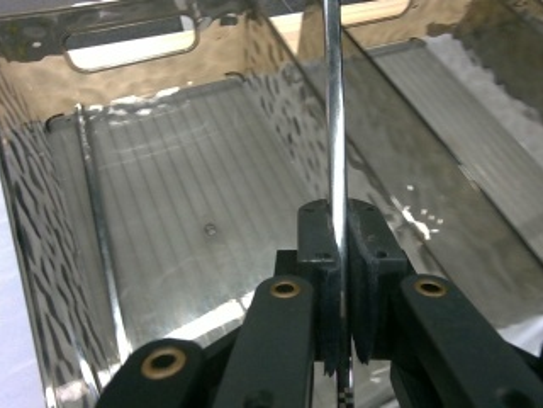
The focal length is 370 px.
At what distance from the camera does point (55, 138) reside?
26.2 centimetres

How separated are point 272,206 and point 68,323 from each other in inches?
5.19

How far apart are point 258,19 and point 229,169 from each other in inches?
3.99

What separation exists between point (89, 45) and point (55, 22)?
22mm

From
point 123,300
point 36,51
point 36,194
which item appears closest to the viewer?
point 36,194

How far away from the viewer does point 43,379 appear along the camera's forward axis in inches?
4.85

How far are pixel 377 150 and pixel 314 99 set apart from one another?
0.217 feet

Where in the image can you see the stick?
(335, 119)

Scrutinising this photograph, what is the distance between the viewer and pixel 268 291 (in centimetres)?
7.2

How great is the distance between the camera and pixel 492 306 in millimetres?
195

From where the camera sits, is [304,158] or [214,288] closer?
[214,288]

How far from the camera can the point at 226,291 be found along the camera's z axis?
21.8 cm

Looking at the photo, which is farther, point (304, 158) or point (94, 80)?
point (94, 80)

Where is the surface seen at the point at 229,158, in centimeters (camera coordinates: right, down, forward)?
(-2.9, -3.2, 26.6)

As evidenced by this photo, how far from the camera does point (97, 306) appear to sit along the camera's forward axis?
0.681ft

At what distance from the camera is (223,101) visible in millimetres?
294

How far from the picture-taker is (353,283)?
0.085 metres

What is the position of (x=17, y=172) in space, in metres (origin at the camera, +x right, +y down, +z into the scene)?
(-0.115, -0.014, 0.178)
